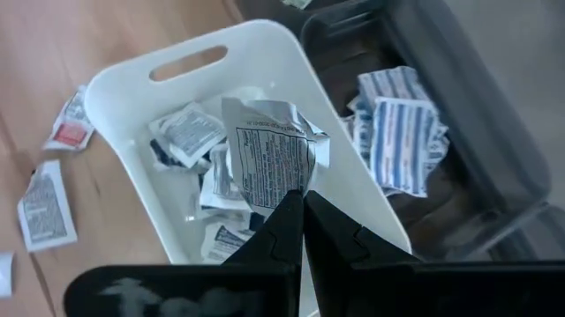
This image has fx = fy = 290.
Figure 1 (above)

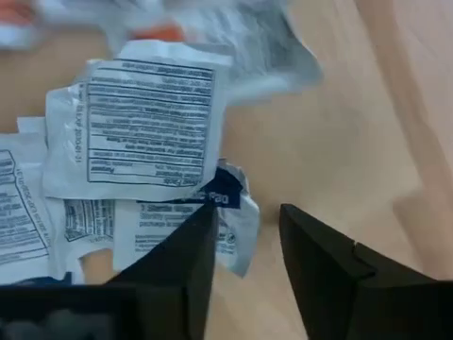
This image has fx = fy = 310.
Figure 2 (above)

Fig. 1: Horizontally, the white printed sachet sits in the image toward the left.
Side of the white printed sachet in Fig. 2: left.
